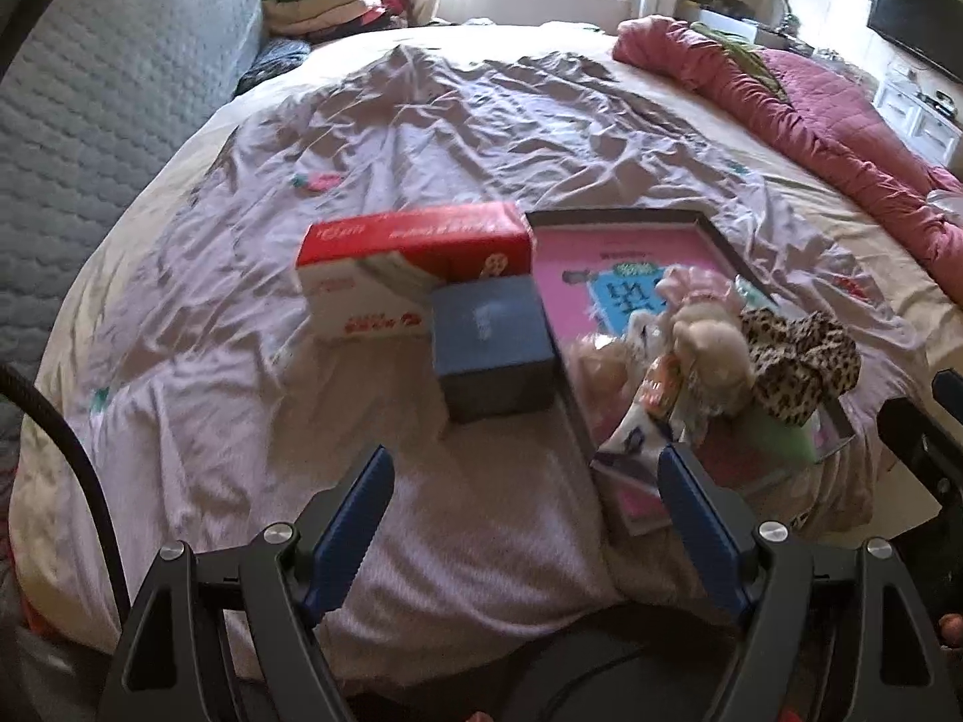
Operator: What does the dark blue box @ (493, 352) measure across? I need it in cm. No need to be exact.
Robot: Just about 7 centimeters.
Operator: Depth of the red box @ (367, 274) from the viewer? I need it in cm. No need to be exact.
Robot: Somewhere near 27 centimeters.
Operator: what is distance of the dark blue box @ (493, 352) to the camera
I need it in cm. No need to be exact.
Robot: That's 25 centimeters.
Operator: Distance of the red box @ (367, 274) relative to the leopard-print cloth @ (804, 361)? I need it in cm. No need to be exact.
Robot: Best guess: 30 centimeters.
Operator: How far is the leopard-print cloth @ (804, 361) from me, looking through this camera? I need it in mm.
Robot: Around 224 millimeters.
